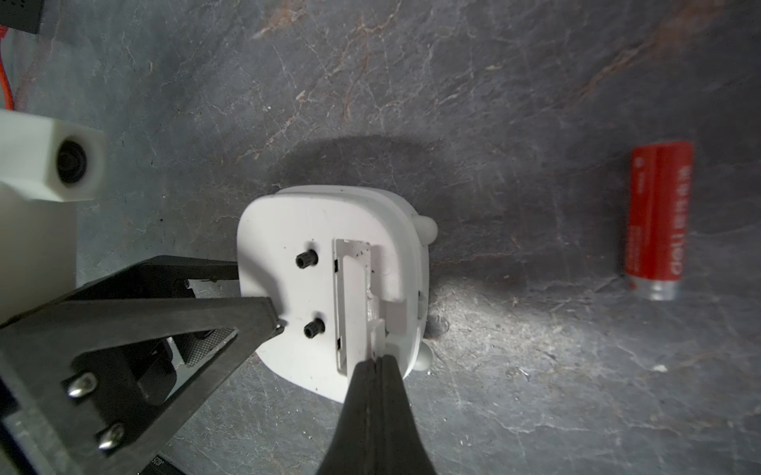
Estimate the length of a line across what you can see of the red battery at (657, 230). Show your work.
Actual size ≈ 4.8 cm
Endpoints: (653, 299), (663, 142)
Size in pixels = sqrt((663 - 653)^2 + (299 - 142)^2) = 157 px
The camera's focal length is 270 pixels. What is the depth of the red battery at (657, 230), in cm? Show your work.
Distance from the camera = focal length * actual size / size in pixels = 270 * 4.8 / 157 = 8.3 cm
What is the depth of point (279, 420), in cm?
20.6
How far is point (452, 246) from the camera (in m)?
0.126
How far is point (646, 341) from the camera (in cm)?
10.2
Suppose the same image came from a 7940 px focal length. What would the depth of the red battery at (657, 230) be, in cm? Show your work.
Distance from the camera = focal length * actual size / size in pixels = 7940 * 4.8 / 157 = 242.8 cm
